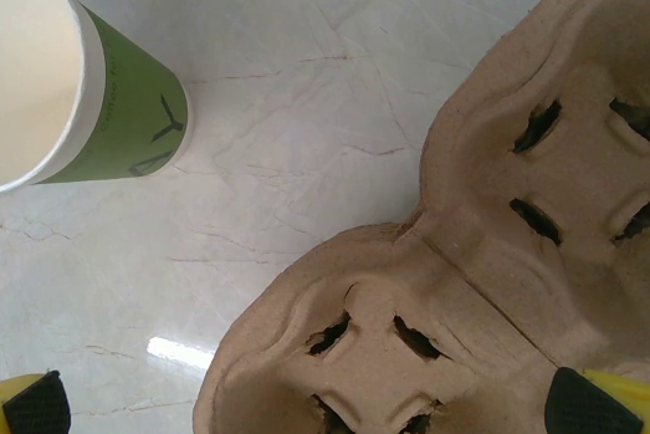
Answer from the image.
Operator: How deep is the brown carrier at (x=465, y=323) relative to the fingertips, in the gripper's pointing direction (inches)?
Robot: 1.7 in
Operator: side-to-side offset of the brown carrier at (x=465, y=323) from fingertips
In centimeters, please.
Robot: Right by 4.6 cm
